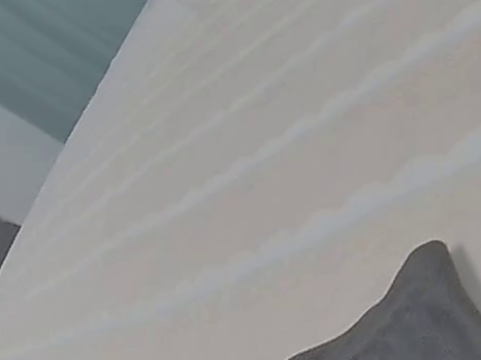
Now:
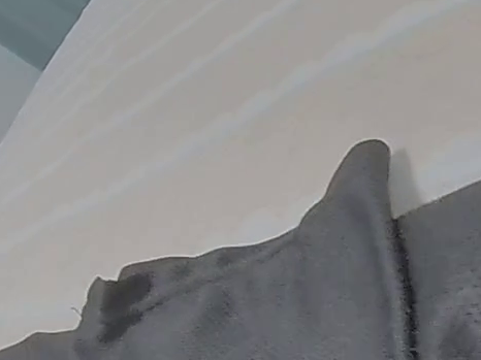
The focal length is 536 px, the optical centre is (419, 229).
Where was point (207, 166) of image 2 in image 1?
[272, 295]
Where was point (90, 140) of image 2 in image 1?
[125, 241]
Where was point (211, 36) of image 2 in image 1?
[251, 137]
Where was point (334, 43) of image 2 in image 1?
[403, 163]
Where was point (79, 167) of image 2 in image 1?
[117, 270]
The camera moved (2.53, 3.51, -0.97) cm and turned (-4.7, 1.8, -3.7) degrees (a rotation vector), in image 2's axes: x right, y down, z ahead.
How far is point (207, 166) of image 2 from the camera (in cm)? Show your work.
In image 1: (272, 295)
Lens distortion: too large to triangulate
Depth by eye ~ 23.9 cm
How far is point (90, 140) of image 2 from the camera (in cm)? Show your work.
In image 1: (125, 241)
Lens distortion: too large to triangulate
Depth by eye ~ 40.2 cm
